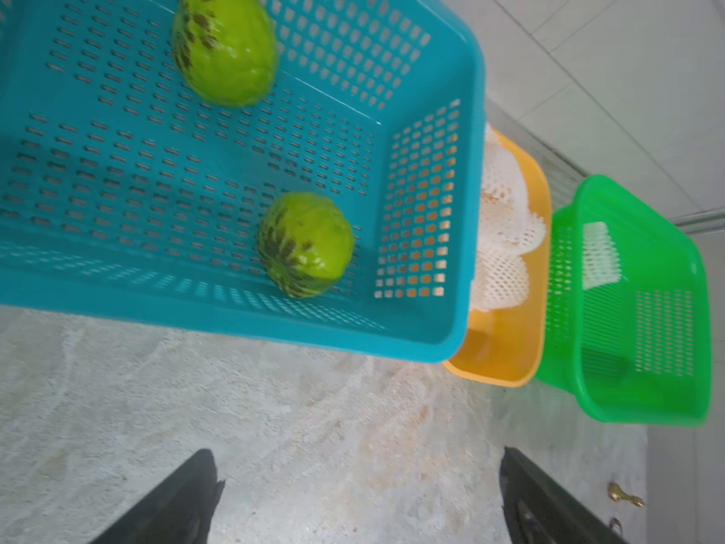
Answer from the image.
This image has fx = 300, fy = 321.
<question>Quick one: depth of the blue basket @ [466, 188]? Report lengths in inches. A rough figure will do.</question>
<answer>About 10 inches from the camera.</answer>
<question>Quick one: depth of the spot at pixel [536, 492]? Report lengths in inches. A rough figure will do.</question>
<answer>About 3 inches from the camera.</answer>
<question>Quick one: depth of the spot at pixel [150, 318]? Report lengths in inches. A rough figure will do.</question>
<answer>About 5 inches from the camera.</answer>
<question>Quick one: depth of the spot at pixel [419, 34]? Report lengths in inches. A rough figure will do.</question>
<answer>About 10 inches from the camera.</answer>
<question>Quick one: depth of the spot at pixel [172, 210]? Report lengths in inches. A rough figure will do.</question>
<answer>About 9 inches from the camera.</answer>
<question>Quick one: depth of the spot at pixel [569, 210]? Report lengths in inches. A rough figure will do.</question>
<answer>About 14 inches from the camera.</answer>
